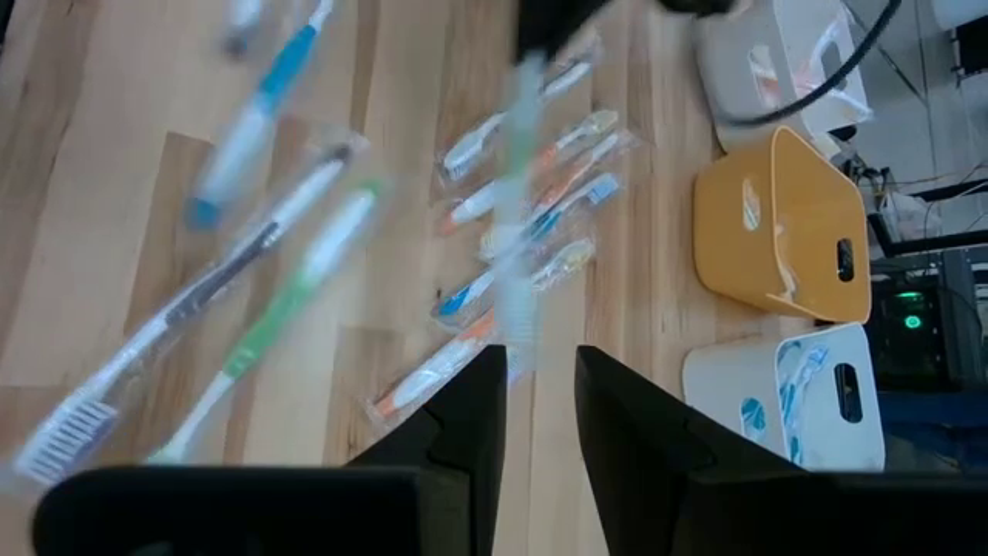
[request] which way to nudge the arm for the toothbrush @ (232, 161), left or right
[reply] left
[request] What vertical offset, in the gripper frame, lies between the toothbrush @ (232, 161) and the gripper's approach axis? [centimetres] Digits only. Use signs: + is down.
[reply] -2.6
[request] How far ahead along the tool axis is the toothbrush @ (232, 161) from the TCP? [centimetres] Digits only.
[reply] 13.6
